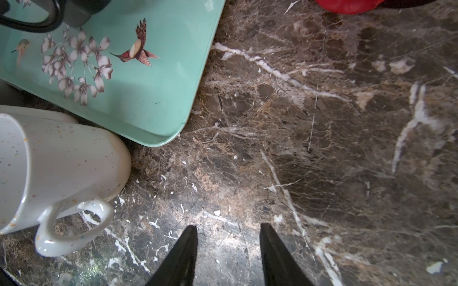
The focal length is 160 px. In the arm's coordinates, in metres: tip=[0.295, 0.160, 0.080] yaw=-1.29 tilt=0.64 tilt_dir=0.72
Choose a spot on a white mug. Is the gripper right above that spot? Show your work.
White mug: pixel (65, 162)
Spot straight below the gripper: (248, 202)
Gap right in the picture ≈ -0.140 m
Gap up in the picture ≈ 0.038 m
Picture right, in the arm's axes = (cos(yaw), sin(yaw)) = (cos(-1.29), sin(-1.29)) = (0.277, -0.961)
Picture up, in the arm's axes = (-sin(yaw), cos(yaw)) = (0.961, 0.277)
Move = gap right × picture right + gap up × picture up = -0.140 × (0.277, -0.961) + 0.038 × (0.961, 0.277) = (-0.002, 0.145) m
Goal = tip + move = (0.295, 0.160) + (-0.002, 0.145) = (0.293, 0.305) m
Distance to move = √((-0.002)² + 0.145²) = 0.145 m
Lined up (within 0.02 m)? 0.145 ≥ 0.02, so no
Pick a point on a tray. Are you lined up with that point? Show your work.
Tray: pixel (142, 105)
Spot straight below the gripper: (248, 202)
Gap right in the picture ≈ -0.132 m
Gap up in the picture ≈ 0.104 m
Picture right, in the arm's axes = (cos(yaw), sin(yaw)) = (cos(-1.29), sin(-1.29)) = (0.277, -0.961)
Picture up, in the arm's axes = (-sin(yaw), cos(yaw)) = (0.961, 0.277)
Move = gap right × picture right + gap up × picture up = -0.132 × (0.277, -0.961) + 0.104 × (0.961, 0.277) = (0.063, 0.156) m
Goal = tip + move = (0.295, 0.160) + (0.063, 0.156) = (0.358, 0.316) m
Distance to move = √(0.063² + 0.156²) = 0.168 m
Lined up (within 0.02 m)? 0.168 ≥ 0.02, so no
